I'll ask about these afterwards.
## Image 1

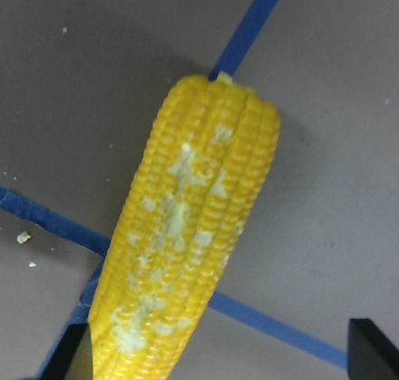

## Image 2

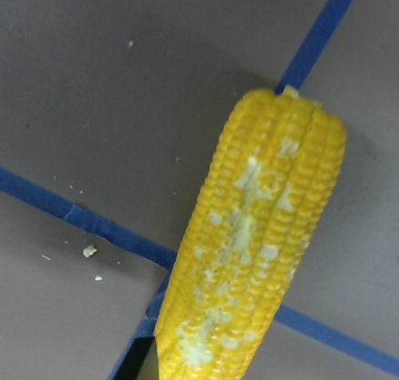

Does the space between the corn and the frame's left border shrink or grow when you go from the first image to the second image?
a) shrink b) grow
b
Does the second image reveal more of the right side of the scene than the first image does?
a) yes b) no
b
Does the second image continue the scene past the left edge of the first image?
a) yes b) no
a
